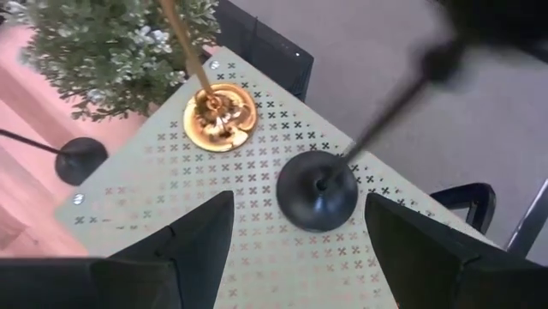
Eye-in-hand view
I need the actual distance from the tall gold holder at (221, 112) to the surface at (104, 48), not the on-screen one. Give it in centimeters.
Approximately 11.5 centimeters.
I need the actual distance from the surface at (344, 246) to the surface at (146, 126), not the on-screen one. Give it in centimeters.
Approximately 20.0 centimeters.
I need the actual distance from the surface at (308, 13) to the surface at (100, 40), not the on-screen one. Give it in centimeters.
Approximately 134.4 centimeters.
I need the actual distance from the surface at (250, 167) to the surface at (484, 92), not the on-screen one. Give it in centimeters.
Approximately 139.2 centimeters.
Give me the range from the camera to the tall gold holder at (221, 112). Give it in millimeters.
About 236 millimeters from the camera.
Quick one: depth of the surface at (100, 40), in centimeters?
About 23.3 centimeters from the camera.
